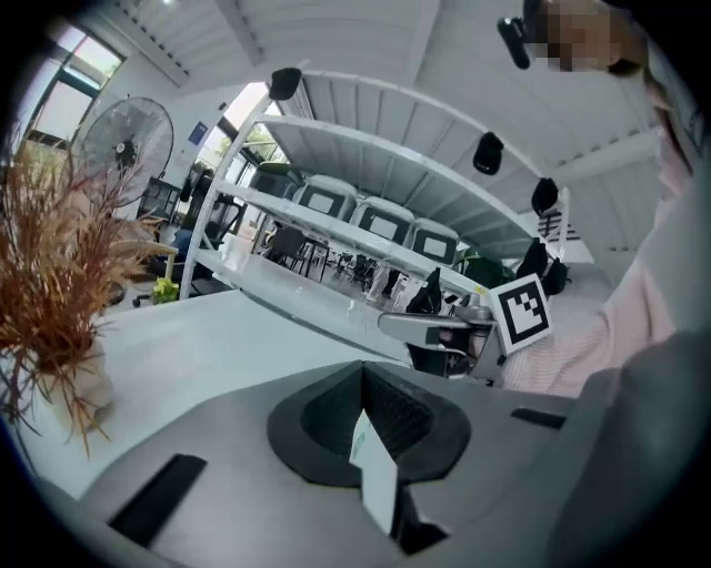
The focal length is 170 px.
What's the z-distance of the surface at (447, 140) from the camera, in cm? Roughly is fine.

79 cm.

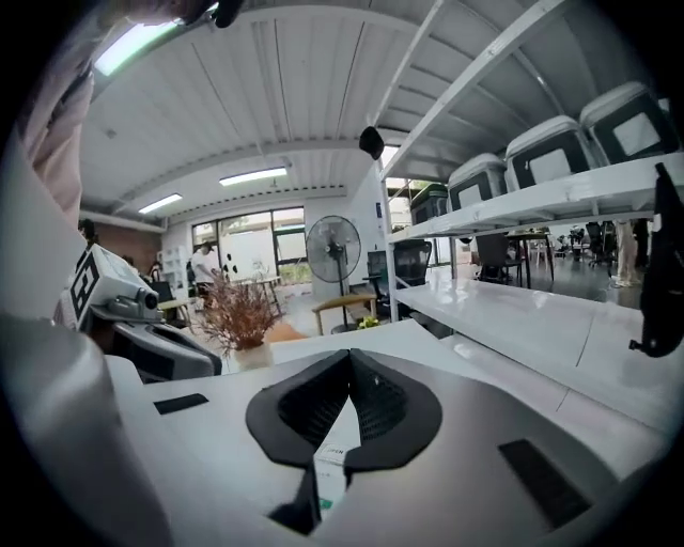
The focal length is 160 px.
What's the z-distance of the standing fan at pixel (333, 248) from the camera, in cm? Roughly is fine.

195 cm.

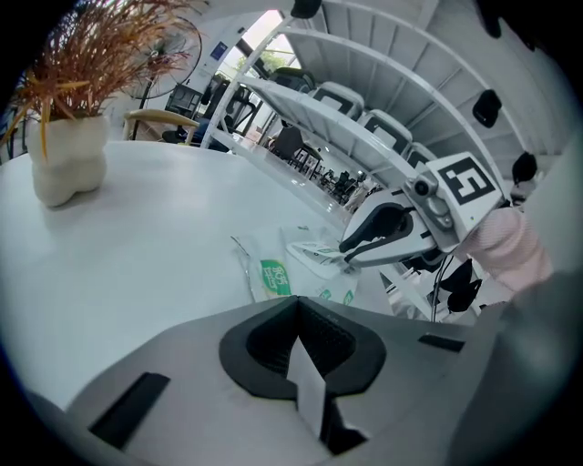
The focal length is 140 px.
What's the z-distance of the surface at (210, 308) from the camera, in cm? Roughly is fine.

9 cm.

